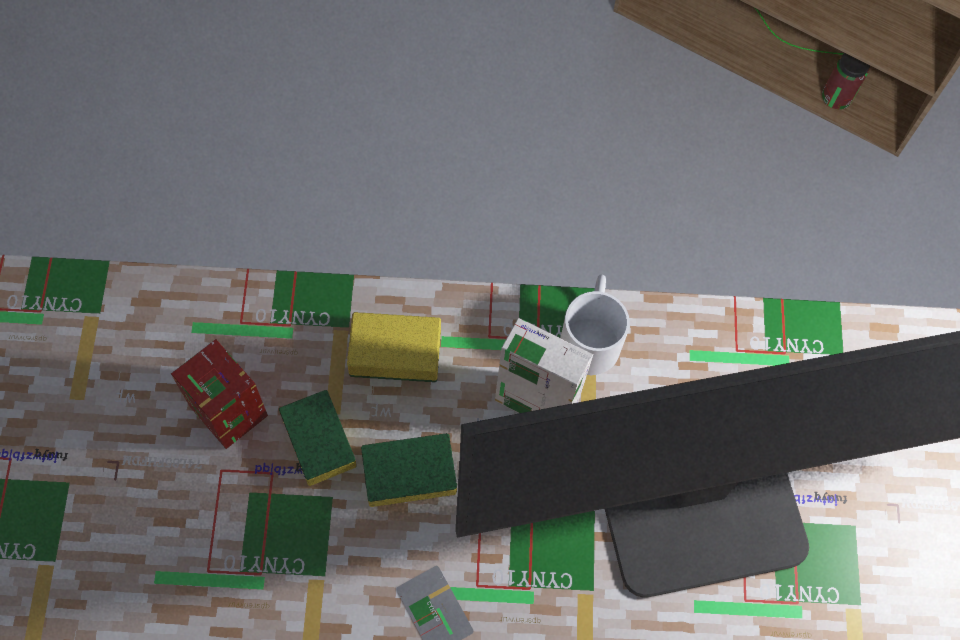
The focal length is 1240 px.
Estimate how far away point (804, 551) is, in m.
1.417
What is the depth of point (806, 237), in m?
2.487
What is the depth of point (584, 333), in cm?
151.9
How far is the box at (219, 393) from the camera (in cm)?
139.3
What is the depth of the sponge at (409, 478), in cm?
144.0
